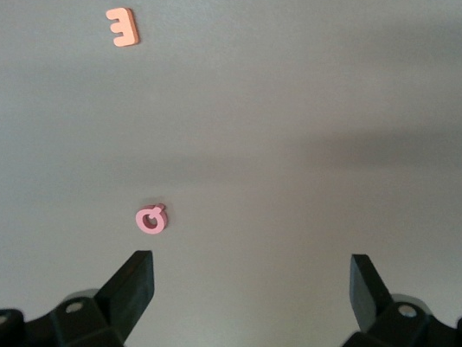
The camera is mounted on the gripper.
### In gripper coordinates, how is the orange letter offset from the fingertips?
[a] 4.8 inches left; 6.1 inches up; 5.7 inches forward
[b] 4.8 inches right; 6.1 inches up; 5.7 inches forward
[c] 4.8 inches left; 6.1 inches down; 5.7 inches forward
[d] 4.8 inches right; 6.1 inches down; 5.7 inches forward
a

